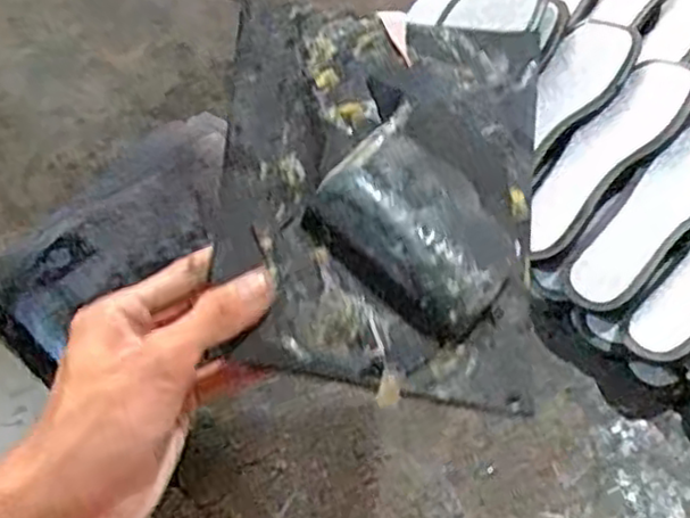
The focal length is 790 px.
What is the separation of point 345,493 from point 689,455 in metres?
0.28

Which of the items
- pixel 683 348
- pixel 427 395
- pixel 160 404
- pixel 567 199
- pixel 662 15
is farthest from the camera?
pixel 662 15

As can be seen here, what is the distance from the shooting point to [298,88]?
0.42 meters

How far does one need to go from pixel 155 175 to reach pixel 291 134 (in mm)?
367

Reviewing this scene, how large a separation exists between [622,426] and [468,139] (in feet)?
1.11

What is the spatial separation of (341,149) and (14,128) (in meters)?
0.64

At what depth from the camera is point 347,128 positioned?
16.51 inches

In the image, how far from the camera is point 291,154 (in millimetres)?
416

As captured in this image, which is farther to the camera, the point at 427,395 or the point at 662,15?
the point at 662,15

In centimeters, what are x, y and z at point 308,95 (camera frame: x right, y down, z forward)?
(-2.0, -8.9, 42.4)

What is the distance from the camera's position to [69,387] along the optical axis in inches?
13.53

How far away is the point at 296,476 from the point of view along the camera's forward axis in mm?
655

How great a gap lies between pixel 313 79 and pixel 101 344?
0.577ft

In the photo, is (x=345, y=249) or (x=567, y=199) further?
(x=567, y=199)

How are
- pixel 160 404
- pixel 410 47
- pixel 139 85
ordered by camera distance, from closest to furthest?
pixel 160 404 < pixel 410 47 < pixel 139 85

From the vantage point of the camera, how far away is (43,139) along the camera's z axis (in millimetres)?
911

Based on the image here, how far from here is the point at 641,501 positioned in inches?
24.20

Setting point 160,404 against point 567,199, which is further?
point 567,199

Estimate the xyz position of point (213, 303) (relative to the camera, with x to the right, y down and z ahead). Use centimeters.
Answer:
(-6.2, 2.0, 37.7)

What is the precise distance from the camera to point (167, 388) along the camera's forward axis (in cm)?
34.3

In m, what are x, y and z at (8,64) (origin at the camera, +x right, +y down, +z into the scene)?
(-0.408, -0.238, 0.959)

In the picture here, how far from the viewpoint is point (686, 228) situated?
65.4cm
